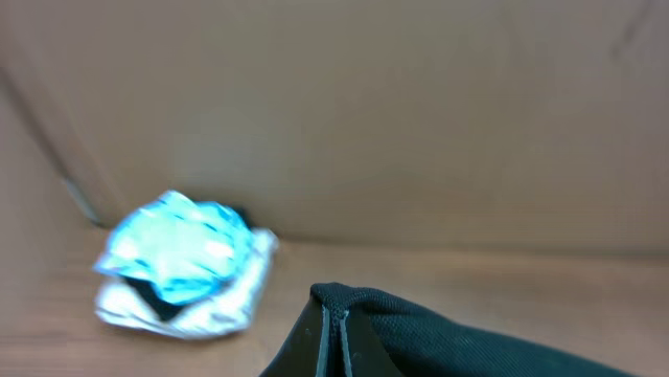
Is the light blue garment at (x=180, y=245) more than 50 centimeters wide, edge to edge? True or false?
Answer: false
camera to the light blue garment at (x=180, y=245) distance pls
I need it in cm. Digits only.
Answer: 59.7
